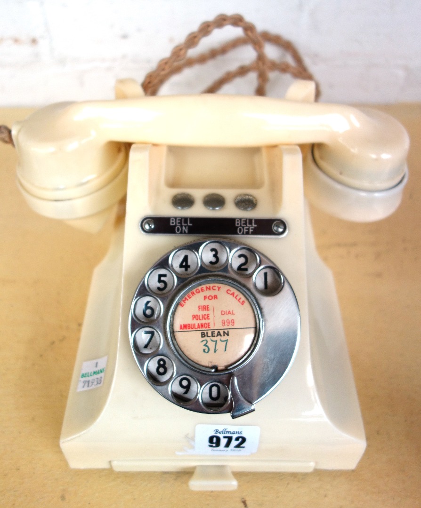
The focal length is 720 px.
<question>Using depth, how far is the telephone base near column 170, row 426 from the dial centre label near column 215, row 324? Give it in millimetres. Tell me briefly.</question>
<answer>Straight line: 53 mm.</answer>
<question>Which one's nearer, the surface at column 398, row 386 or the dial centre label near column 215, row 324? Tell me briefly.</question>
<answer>That would be the dial centre label near column 215, row 324.</answer>
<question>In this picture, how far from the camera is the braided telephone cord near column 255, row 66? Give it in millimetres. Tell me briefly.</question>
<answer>Estimated at 459 mm.</answer>
